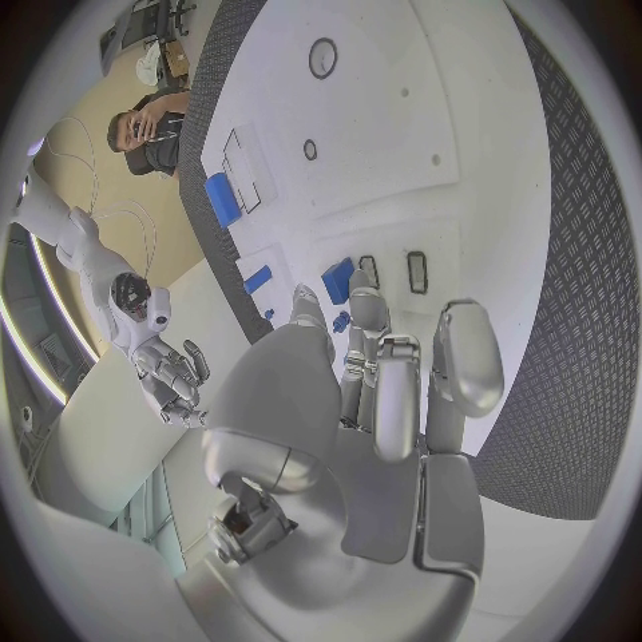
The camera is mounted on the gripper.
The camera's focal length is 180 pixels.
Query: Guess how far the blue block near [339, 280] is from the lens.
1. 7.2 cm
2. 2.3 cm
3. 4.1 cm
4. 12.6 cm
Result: 4.
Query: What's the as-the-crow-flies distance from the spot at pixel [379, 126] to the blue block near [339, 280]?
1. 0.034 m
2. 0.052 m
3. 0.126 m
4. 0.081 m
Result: 4.
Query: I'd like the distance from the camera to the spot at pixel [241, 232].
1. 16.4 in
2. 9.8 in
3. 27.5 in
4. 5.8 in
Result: 2.
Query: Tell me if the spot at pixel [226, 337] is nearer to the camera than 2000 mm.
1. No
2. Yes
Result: 2.
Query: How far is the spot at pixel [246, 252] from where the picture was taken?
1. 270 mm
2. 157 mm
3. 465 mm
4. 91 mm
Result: 1.
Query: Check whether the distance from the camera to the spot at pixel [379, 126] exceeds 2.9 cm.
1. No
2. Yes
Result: 2.
